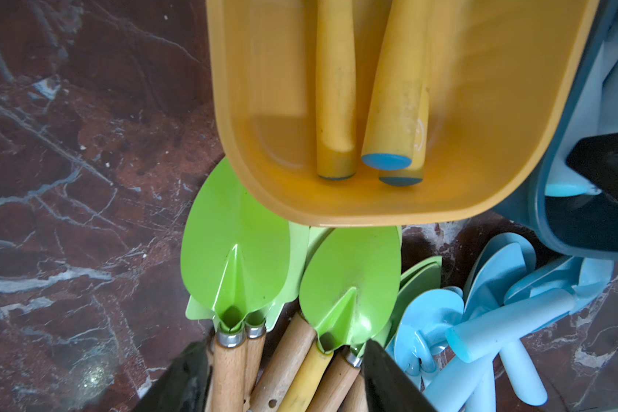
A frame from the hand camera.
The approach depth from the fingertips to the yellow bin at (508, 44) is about 10.0 cm.
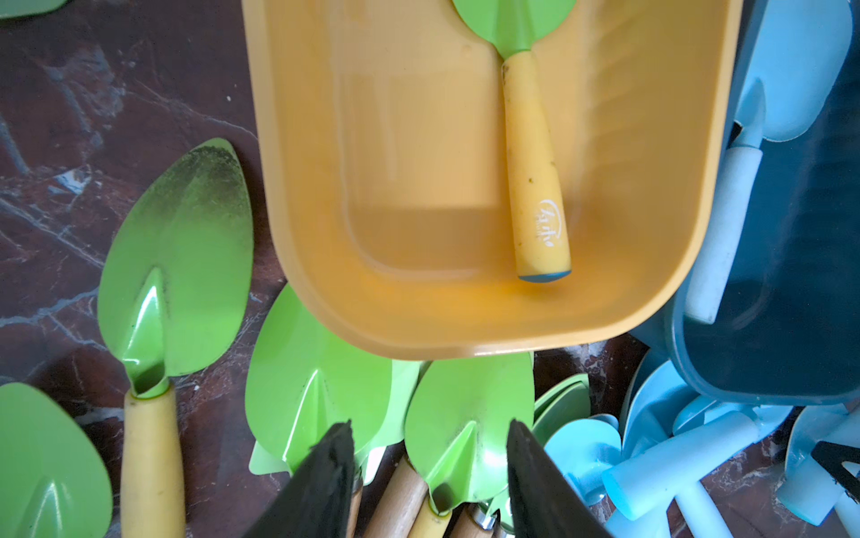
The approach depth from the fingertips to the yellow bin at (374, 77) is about 11.1 cm.
